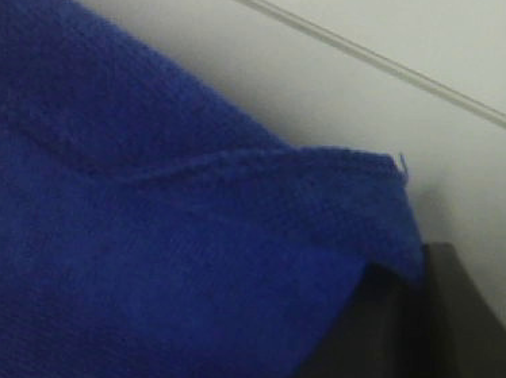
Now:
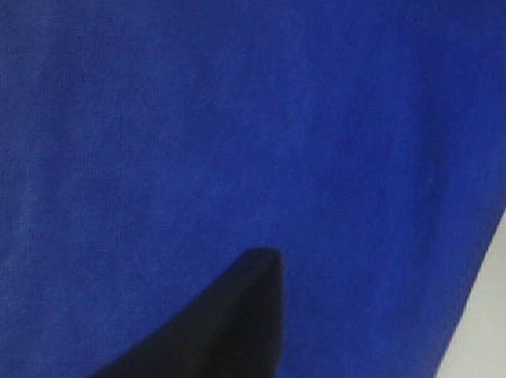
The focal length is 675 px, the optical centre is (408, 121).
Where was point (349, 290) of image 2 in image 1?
out of view
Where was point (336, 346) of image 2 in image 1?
out of view
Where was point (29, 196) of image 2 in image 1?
out of view
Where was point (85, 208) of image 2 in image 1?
out of view
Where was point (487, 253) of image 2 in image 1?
out of view
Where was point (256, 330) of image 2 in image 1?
on the gripper
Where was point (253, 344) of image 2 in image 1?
on the gripper
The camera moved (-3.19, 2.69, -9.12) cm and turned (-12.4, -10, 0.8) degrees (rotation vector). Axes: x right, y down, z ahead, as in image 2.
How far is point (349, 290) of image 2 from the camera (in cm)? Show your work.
Match in image 1: out of view, so can't triangulate
Estimated depth ~ 26.6 cm
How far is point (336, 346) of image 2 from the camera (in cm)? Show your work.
Match in image 1: out of view, so can't triangulate
Estimated depth ~ 26.5 cm
